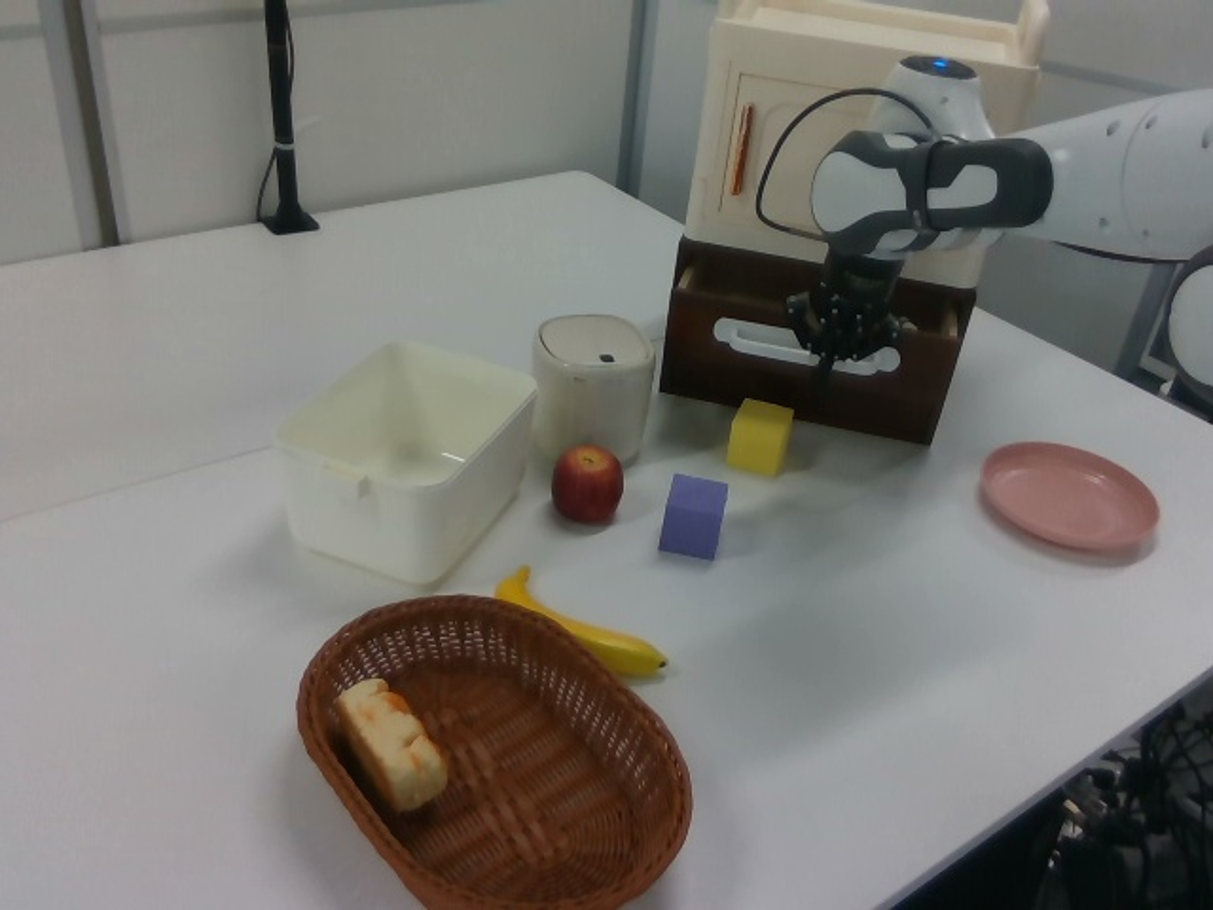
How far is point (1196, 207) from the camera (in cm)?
70.7
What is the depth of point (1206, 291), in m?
0.637
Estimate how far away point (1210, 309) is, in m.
0.633
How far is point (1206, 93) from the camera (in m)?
0.726
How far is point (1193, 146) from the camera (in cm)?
70.4
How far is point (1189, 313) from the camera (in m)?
0.648
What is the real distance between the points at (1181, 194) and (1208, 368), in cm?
13.4
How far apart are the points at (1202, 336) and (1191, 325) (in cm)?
1.1
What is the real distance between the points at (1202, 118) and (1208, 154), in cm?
2.8
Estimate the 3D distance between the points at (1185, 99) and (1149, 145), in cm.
3.7
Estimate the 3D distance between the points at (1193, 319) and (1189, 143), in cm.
13.4
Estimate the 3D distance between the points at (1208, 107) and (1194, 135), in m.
0.022
